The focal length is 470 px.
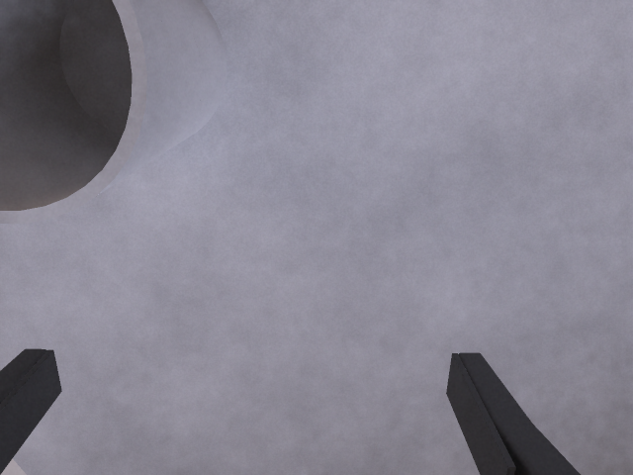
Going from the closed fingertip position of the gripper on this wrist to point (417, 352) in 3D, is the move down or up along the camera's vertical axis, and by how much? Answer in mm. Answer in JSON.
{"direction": "down", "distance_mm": 30}

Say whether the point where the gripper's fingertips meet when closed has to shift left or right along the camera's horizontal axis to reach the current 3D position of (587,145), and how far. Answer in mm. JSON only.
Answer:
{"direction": "right", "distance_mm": 132}

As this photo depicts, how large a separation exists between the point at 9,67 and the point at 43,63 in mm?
22

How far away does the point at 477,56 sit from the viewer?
7.61 inches

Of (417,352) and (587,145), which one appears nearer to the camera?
(587,145)

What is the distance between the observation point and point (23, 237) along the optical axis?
21.6 cm

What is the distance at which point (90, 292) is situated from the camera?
22.6 centimetres

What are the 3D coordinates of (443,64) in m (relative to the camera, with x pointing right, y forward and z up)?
(0.052, 0.194, 0.071)

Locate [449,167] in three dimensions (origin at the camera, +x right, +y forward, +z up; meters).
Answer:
(0.059, 0.209, 0.031)

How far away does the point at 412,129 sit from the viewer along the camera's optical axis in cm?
20.3

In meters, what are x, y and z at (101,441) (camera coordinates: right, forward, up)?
(-0.116, 0.257, -0.111)

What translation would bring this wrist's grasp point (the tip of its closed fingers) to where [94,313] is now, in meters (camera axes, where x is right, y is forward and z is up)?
(-0.095, 0.128, -0.008)

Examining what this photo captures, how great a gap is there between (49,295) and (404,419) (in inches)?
7.49

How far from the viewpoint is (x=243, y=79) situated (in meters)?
0.19

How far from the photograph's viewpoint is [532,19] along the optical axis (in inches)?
7.44

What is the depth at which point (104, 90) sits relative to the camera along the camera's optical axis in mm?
191

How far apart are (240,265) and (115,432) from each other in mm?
121

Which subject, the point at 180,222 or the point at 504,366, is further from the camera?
the point at 504,366

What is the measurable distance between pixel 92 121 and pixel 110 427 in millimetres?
162

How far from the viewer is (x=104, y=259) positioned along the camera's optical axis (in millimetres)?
220

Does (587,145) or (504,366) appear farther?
(504,366)

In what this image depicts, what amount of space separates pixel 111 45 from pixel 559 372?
0.26 metres

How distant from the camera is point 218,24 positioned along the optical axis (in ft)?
0.61

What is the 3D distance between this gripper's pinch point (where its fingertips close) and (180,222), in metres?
0.13

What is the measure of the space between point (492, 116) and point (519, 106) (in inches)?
0.47
